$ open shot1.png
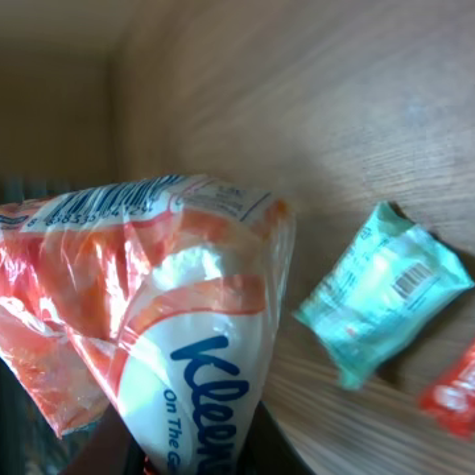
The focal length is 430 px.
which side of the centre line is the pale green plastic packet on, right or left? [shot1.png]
right

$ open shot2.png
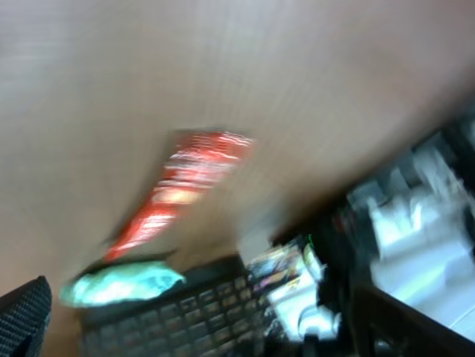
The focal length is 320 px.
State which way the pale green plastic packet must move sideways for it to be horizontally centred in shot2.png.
right

